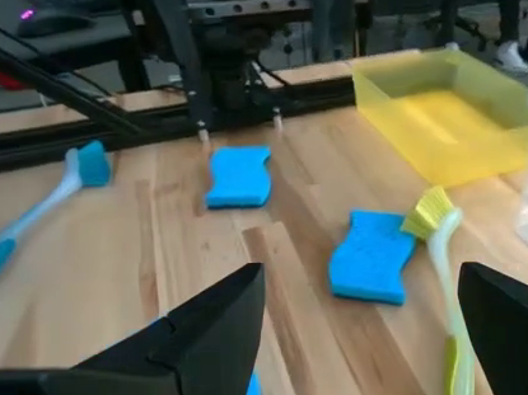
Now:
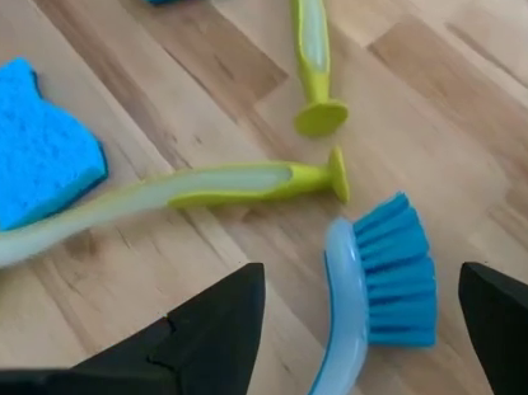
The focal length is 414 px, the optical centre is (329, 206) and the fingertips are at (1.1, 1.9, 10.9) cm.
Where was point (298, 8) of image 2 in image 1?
[454, 358]
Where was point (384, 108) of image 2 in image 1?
out of view
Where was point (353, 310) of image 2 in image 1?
out of view
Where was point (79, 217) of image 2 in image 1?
out of view
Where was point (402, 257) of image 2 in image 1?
out of view
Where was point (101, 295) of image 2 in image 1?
out of view
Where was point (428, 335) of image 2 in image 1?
out of view
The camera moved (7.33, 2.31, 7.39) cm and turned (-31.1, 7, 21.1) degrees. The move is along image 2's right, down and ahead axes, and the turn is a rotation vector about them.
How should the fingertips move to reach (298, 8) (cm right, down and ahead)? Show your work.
Same point in image 1: (454, 358)
Lens distortion: small
Without the rotation = (454, 358) rotated by (31.1, -7, -21.1) degrees = (402, 86)
Shift in x = 402 − 298 = 104 px
Pixels from centre = 402 − 329 = 73 px
Depth = (focal length × move right − pixels from centre × move ahead) / shift = (414 × 7.33 − 73 × 7.39) / 104 = (3034.62 − 539.47) / 104 = 2495.15 / 104 = 24.0 cm
Right of the camera ≈ -1.8 cm
Down from the camera ≈ -11.6 cm
Offset = (right, down, depth) − fingertips = (-1.8, -11.6, 24.0) − (1.1, 1.9, 10.9) = (-2.9, -13.5, 13.1) cm
Between the fingers? no
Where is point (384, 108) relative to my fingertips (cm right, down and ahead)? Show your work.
Same point in image 1: out of view, so can't triangulate
Depth ≈ 23.4 cm
Right of the camera = (x − centre x) × depth / focal length = (384 − 329) × 23.4 / 414 = 3.1 cm
Down from the camera = (y − centre y) × depth / focal length = (108 − 206) × 23.4 / 414 = -5.5 cm
Offset = (right, down, depth) − fingertips = (3.1, -5.5, 23.4) − (1.1, 1.9, 10.9) = (2.0, -7.4, 12.5) cm
Between the fingers? no
